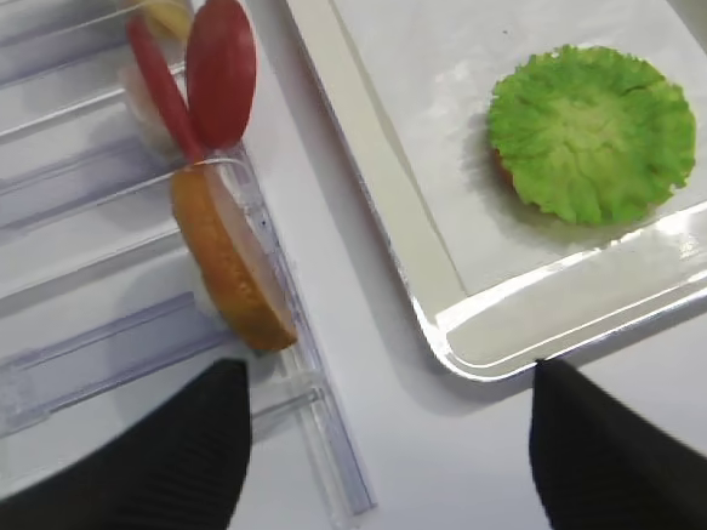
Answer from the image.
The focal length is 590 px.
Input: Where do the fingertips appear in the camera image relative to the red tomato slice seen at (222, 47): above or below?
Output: below
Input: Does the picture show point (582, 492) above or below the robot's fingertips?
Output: below
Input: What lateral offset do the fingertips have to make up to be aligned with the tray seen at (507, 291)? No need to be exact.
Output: right by 3 inches
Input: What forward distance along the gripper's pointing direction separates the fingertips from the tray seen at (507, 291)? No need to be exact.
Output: about 8 inches
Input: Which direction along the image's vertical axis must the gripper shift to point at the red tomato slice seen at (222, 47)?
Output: up
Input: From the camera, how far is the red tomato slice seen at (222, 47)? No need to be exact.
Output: about 12 inches
